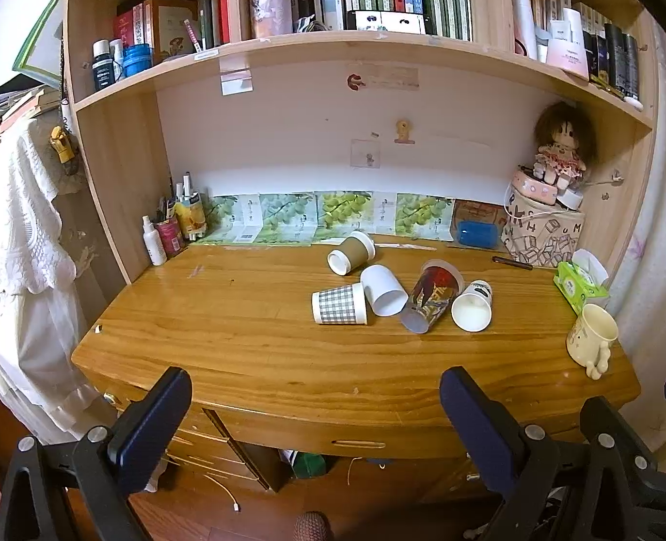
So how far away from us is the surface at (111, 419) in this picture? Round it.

59 centimeters

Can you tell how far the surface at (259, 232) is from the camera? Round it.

80 centimeters

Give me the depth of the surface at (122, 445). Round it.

6 centimeters

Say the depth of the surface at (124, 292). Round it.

59 centimeters

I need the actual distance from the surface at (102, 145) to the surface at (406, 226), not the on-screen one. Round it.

79 centimeters

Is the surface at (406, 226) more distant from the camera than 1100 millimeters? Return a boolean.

false

